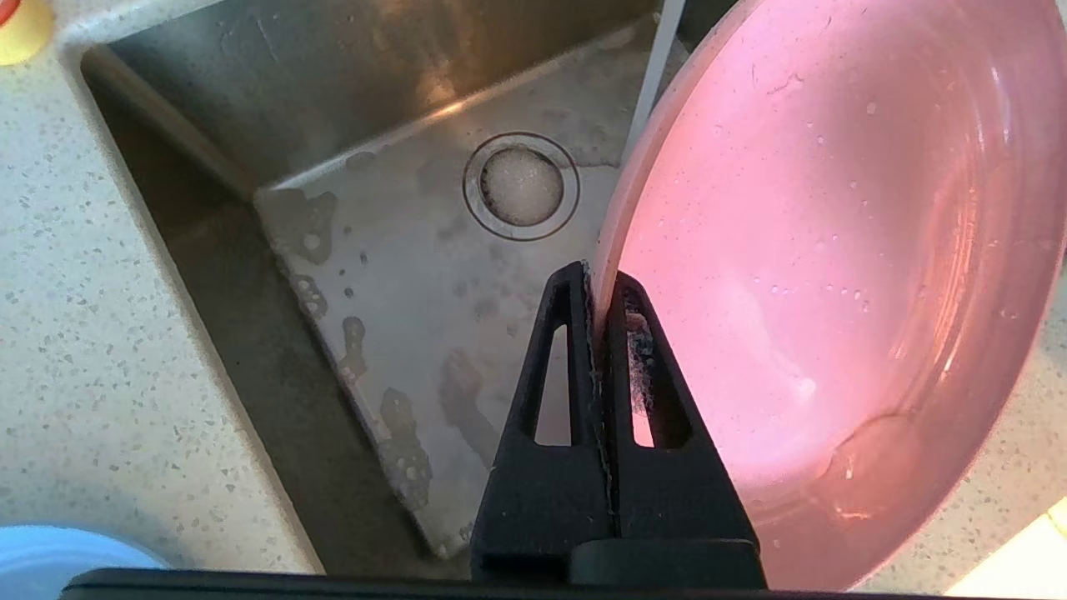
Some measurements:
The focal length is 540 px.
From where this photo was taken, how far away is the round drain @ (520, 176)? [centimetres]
55.1 cm
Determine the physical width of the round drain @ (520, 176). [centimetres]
11.7 cm
